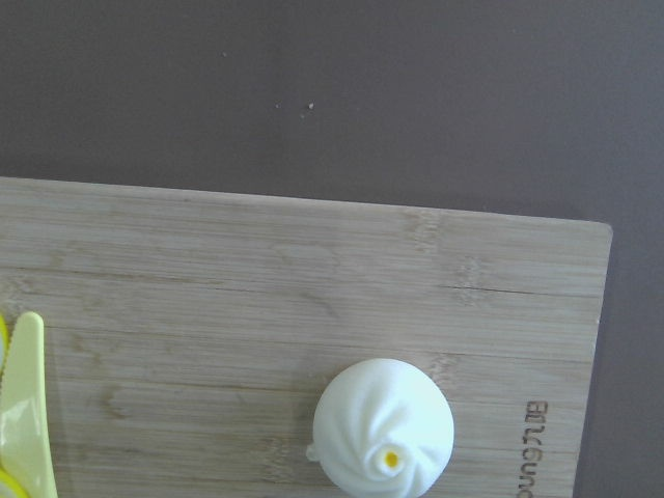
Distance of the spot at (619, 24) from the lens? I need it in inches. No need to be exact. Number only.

8

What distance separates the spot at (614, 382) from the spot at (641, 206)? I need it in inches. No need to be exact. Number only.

3

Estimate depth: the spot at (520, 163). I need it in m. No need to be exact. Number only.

0.22

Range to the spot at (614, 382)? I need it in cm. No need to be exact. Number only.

24

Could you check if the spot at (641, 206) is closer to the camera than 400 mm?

Yes

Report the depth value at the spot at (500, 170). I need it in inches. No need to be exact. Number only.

9

